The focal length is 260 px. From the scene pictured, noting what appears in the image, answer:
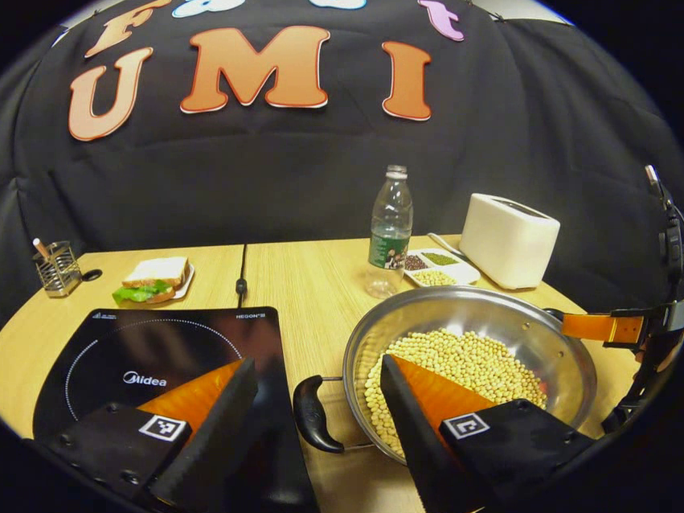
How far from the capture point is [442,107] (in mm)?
569

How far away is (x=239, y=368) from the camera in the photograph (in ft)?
0.417

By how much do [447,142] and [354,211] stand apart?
361 mm

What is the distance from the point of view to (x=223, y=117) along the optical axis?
18.44 inches

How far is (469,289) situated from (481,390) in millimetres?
144

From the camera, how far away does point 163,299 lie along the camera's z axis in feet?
1.085

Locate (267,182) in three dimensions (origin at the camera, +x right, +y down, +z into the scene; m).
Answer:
(-0.179, -0.204, 0.583)

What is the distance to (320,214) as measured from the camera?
65.9cm

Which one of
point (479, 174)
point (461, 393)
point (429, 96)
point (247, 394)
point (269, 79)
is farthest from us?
point (479, 174)

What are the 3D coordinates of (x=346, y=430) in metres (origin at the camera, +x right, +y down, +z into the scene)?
(0.010, 0.179, 0.184)

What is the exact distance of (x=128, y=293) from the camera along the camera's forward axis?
302mm

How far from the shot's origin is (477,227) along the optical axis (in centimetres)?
50.3

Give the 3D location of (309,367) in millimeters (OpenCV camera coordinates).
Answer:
(-33, 142, 262)

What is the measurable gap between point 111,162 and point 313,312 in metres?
0.678

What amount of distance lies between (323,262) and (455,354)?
33.4 centimetres

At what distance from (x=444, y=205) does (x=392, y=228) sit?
0.466 m

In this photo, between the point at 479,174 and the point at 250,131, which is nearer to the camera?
the point at 250,131

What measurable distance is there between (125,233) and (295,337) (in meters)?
0.632

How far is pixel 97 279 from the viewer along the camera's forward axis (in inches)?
14.45

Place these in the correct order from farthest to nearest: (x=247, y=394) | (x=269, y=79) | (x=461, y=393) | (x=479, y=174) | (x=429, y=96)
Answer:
(x=479, y=174) → (x=429, y=96) → (x=269, y=79) → (x=247, y=394) → (x=461, y=393)

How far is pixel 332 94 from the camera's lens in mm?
495

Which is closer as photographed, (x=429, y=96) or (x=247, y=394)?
(x=247, y=394)
